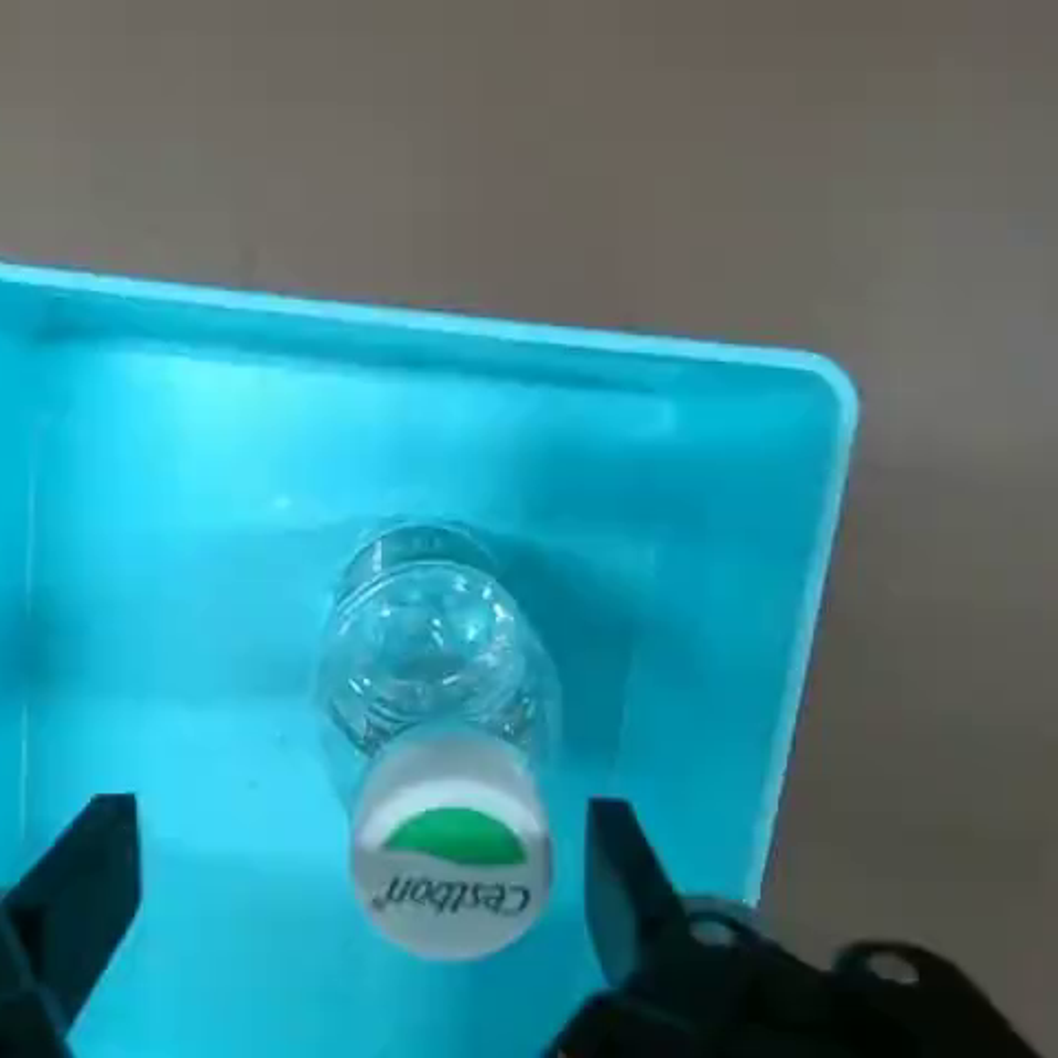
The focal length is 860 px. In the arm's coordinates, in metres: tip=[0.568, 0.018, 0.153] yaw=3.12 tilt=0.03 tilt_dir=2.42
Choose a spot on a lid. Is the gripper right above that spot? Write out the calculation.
Lid: pixel (448, 865)
Spot straight below the gripper: (366, 818)
Offset right in the image ≈ 0.014 m
Offset up in the image ≈ 0.006 m (measured in the arm's xy plane; from this camera angle, the point appears below the landing spot)
Image right, in the arm's axes = (cos(yaw), sin(yaw)) = (cos(3.12), sin(3.12)) = (-1.000, 0.022)
Image up, in the arm's axes = (-sin(yaw), cos(yaw)) = (-0.022, -1.000)
Move = offset right × image right + offset up × image up = 0.014 × (-1.000, 0.022) + 0.006 × (-0.022, -1.000) = (-0.014, -0.006) m
Goal = tip + move = (0.568, 0.018) + (-0.014, -0.006) = (0.554, 0.012) m
Distance to move = √((-0.014)² + (-0.006)²) = 0.015 m
Lined up (within 0.02 m)? 0.015 < 0.02, so yes
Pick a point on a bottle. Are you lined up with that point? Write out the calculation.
Bottle: pixel (439, 684)
Spot straight below the gripper: (366, 818)
Offset right in the image ≈ 0.015 m
Offset up in the image ≈ 0.017 m
Image right, in the arm's axes = (cos(yaw), sin(yaw)) = (cos(3.12), sin(3.12)) = (-1.000, 0.022)
Image up, in the arm's axes = (-sin(yaw), cos(yaw)) = (-0.022, -1.000)
Move = offset right × image right + offset up × image up = 0.015 × (-1.000, 0.022) + 0.017 × (-0.022, -1.000) = (-0.015, -0.017) m
Goal = tip + move = (0.568, 0.018) + (-0.015, -0.017) = (0.553, 0.001) m
Distance to move = √((-0.015)² + (-0.017)²) = 0.023 m
Lined up (within 0.02 m)? 0.023 ≥ 0.02, so no
